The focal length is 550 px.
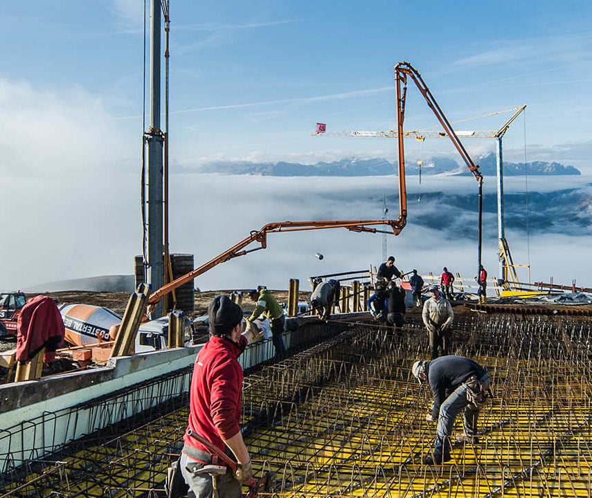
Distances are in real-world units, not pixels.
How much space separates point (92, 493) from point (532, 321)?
10969 mm

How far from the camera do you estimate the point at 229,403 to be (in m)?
2.63

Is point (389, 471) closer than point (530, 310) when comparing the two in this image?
Yes

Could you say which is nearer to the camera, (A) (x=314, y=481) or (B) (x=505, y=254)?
(A) (x=314, y=481)

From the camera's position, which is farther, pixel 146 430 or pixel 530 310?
pixel 530 310

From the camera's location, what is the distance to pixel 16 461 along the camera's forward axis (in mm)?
4828

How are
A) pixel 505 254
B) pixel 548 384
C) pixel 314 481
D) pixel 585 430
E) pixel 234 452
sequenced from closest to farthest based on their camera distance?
pixel 234 452 < pixel 314 481 < pixel 585 430 < pixel 548 384 < pixel 505 254

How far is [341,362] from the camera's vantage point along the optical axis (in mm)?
8352

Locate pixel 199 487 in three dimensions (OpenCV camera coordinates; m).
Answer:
(-0.49, 1.23, 2.81)

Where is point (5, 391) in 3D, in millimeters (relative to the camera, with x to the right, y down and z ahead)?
(-2498, 1225, 4703)

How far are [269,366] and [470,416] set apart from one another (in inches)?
115

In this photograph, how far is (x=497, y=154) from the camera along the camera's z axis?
37375 millimetres

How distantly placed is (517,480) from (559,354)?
5.81 metres

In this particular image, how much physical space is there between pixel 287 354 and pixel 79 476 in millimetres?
4906

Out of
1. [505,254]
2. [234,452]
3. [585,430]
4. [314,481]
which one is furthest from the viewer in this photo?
[505,254]

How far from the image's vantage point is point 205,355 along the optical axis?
2.79 m

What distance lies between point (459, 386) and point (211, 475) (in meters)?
2.88

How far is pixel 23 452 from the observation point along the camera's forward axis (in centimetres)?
488

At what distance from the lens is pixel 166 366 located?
22.9 feet

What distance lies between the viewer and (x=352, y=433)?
559 centimetres

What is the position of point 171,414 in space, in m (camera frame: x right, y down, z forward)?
(-1.32, 1.76, 5.79)

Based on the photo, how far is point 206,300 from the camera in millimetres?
22844

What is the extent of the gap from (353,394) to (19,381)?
12.4 ft
